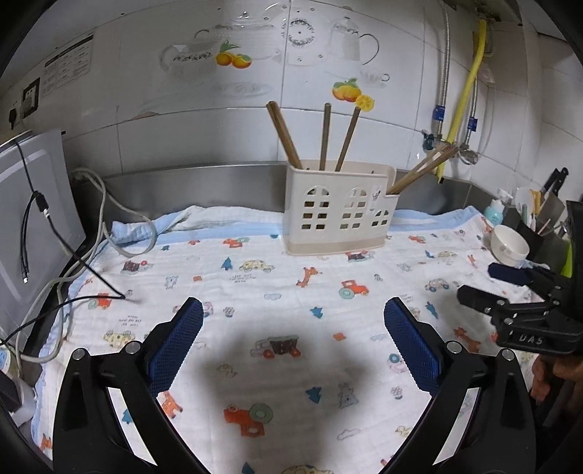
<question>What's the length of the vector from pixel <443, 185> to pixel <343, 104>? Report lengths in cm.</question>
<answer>The distance is about 38.0 cm.</answer>
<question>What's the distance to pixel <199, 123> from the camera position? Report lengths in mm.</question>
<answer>That's 349 mm.</answer>
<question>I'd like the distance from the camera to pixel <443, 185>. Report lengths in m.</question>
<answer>Pixel <443, 185> sits about 0.532 m away.</answer>
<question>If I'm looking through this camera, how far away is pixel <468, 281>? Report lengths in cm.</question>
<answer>Somewhere near 32.5 cm.</answer>
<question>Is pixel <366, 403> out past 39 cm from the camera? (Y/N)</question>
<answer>N</answer>
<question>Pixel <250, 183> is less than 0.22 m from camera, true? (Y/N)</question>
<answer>N</answer>
